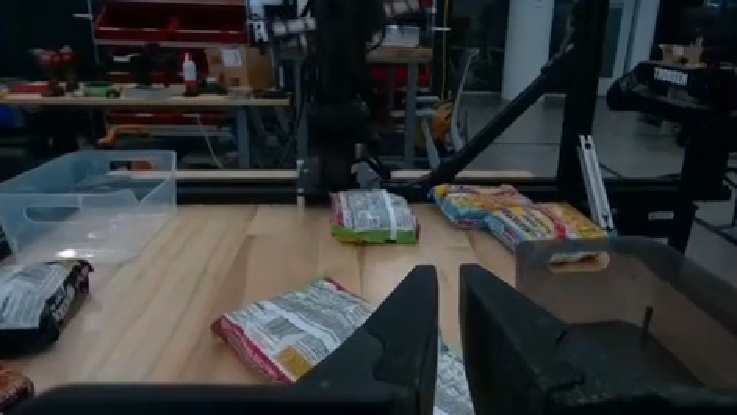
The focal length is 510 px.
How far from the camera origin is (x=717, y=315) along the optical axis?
357 millimetres

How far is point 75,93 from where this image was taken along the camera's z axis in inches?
119.81

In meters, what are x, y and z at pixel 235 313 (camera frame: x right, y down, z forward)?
(-0.107, 0.086, 0.422)

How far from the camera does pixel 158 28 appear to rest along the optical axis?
12.081ft

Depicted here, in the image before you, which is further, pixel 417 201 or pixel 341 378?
pixel 417 201

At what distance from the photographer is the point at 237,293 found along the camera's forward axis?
1.684ft

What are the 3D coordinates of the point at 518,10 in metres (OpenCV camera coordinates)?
(1.329, -1.743, 4.359)

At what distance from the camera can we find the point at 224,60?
3092 millimetres

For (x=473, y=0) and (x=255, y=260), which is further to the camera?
(x=473, y=0)

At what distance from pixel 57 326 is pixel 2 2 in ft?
14.06

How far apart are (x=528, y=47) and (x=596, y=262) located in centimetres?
441.7

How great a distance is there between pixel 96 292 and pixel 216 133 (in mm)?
3022

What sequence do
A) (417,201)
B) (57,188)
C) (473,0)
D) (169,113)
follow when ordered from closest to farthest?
(57,188) → (417,201) → (169,113) → (473,0)

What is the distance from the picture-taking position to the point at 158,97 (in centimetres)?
296.9

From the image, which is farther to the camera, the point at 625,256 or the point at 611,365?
the point at 625,256

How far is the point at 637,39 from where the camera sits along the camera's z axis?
4.23 m

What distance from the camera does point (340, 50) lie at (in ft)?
2.04

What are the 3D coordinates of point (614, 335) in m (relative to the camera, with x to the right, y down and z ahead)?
(0.220, 0.115, 0.437)

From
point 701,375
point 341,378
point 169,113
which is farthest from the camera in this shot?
point 169,113

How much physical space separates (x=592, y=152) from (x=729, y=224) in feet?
12.38

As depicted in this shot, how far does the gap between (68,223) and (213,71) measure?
2819 millimetres

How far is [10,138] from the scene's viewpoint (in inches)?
118.48
